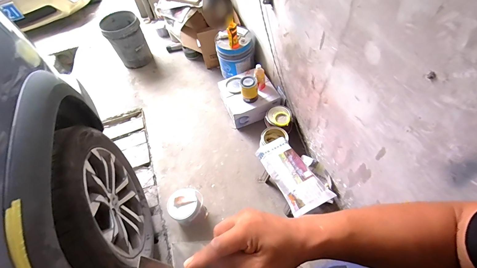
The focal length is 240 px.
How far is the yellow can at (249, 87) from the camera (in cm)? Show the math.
Edge pixels: (247, 75), (251, 103)
Actual size ≈ 17.3 cm
Size in the image = √((251 - 247)² + (103 - 75)²) = 28 px
Depth = focal length · actual size / size in the image = 240 · 17.3 / 28 = 148.3 cm
